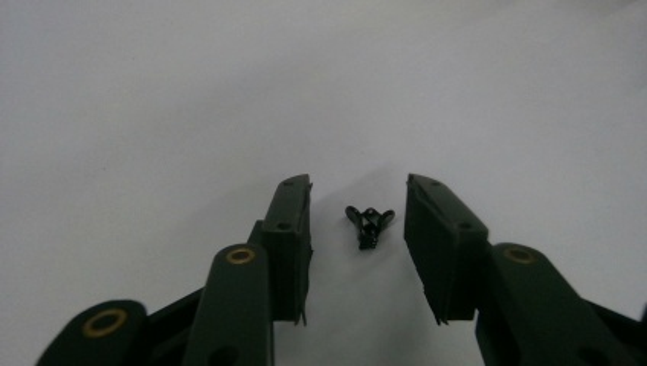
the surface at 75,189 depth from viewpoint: 4.9 inches.
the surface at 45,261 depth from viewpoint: 4.5 inches.
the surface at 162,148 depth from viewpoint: 5.1 inches.
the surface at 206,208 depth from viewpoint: 4.8 inches.
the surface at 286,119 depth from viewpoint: 5.3 inches.
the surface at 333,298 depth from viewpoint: 4.3 inches.
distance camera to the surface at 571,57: 5.8 inches.
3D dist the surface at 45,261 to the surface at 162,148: 2.2 inches.
